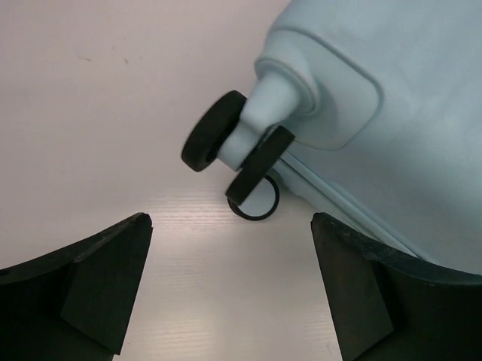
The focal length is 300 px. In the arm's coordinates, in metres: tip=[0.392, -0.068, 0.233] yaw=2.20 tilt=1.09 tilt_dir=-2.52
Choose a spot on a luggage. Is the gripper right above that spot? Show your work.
Luggage: at (376, 113)
Going straight down, the gripper lands at: (236, 233)
Error right in the picture ≈ 0.076 m
Error up in the picture ≈ 0.052 m
Picture right, in the arm's axes = (cos(yaw), sin(yaw)) = (cos(2.20), sin(2.20)) = (-0.589, 0.808)
Picture up, in the arm's axes = (-sin(yaw), cos(yaw)) = (-0.808, -0.589)
Move = error right × picture right + error up × picture up = 0.076 × (-0.589, 0.808) + 0.052 × (-0.808, -0.589) = (-0.087, 0.031) m
New position = tip + move = (0.392, -0.068) + (-0.087, 0.031) = (0.305, -0.037) m
Distance to move = √((-0.087)² + 0.031²) = 0.092 m
Lined up (within 0.02 m)? 0.092 ≥ 0.02, so no
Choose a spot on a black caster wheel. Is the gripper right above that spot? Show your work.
Black caster wheel: at (215, 142)
Going straight down, the gripper lands at: (236, 233)
Error right in the picture ≈ -0.011 m
Error up in the picture ≈ 0.045 m
Picture right, in the arm's axes = (cos(yaw), sin(yaw)) = (cos(2.20), sin(2.20)) = (-0.589, 0.808)
Picture up, in the arm's axes = (-sin(yaw), cos(yaw)) = (-0.808, -0.589)
Move = error right × picture right + error up × picture up = -0.011 × (-0.589, 0.808) + 0.045 × (-0.808, -0.589) = (-0.030, -0.035) m
New position = tip + move = (0.392, -0.068) + (-0.030, -0.035) = (0.362, -0.103) m
Distance to move = √((-0.030)² + (-0.035)²) = 0.046 m
Lined up (within 0.02 m)? 0.046 ≥ 0.02, so no
